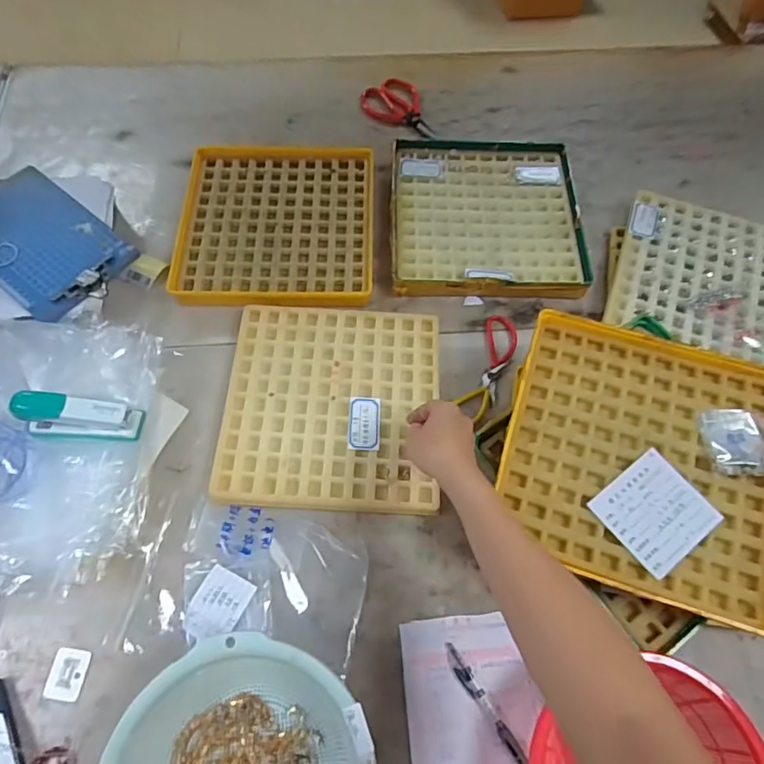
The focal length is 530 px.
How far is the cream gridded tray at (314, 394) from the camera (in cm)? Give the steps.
Edge pixels: (226, 394), (439, 394)
Actual size ~ 26.1 cm
Size in pixels = 439 - 226 = 213 px
Depth = focal length * actual size / size in pixels = 530 * 26.1 / 213 = 64.9 cm
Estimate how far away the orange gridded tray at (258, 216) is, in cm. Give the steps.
Edge pixels: (177, 226), (372, 225)
Actual size ~ 28.7 cm
Size in pixels = sqrt((372 - 177)**2 + (226 - 225)**2) = 195 px
Depth = focal length * actual size / size in pixels = 530 * 28.7 / 195 = 78.0 cm
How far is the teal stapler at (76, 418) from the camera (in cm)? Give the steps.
Edge pixels: (8, 408), (144, 420)
Actual size ~ 14.9 cm
Size in pixels = sqrt((144 - 8)**2 + (420 - 408)**2) = 137 px
Depth = focal length * actual size / size in pixels = 530 * 14.9 / 137 = 57.6 cm
